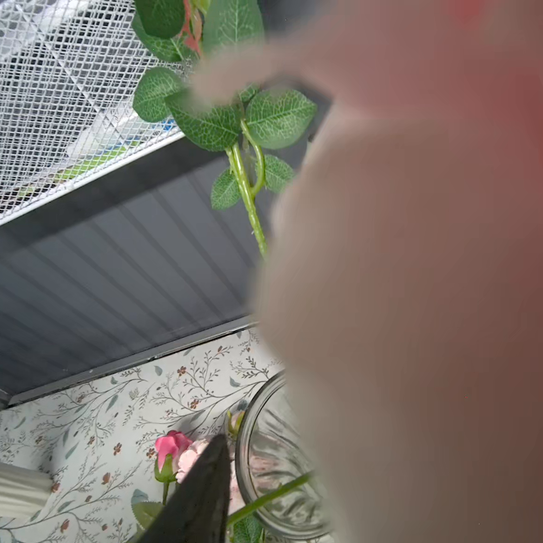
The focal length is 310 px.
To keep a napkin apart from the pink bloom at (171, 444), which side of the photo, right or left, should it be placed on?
right
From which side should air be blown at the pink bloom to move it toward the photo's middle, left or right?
left
